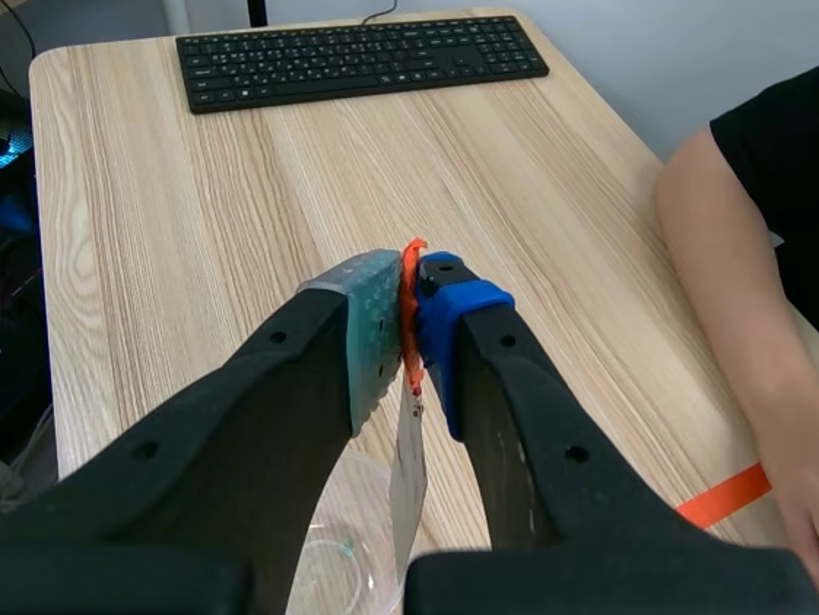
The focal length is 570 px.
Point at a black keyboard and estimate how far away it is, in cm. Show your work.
Pixel: (362, 57)
Opposite edges: (183, 75), (534, 46)
Apparent size = sqrt((534 - 183)**2 + (75 - 46)**2) = 352 px
Actual size ~ 40.6 cm
Distance from the camera = focal length * actual size / apparent size = 570 * 40.6 / 352 = 65.7 cm
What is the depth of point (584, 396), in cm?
44.0
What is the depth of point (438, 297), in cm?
10.8
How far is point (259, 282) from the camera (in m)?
0.459
